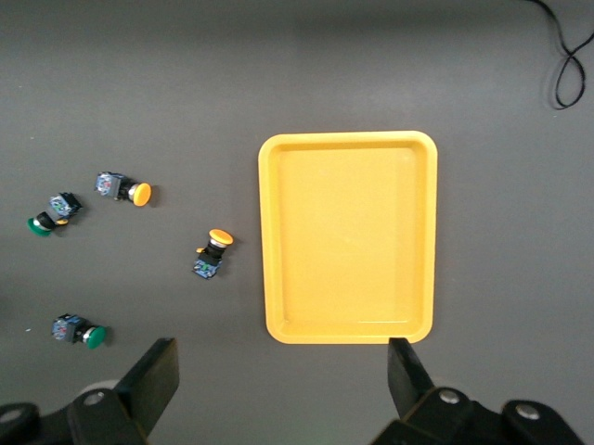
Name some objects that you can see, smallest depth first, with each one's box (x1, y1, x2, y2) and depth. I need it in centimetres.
- small toy figure: [27, 193, 83, 236]; 56.2 cm
- small toy figure: [95, 172, 151, 207]; 56.2 cm
- small toy figure: [193, 229, 233, 279]; 58.0 cm
- yellow plastic tray: [259, 131, 437, 344]; 58.2 cm
- small toy figure: [52, 313, 106, 350]; 59.5 cm

